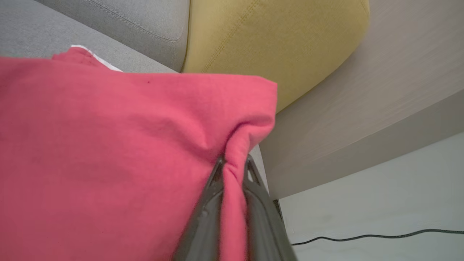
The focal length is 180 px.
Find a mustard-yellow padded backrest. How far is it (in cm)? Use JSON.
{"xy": [281, 40], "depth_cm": 35.7}
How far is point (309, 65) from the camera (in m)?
0.415
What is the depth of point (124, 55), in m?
0.282
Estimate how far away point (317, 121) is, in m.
0.507
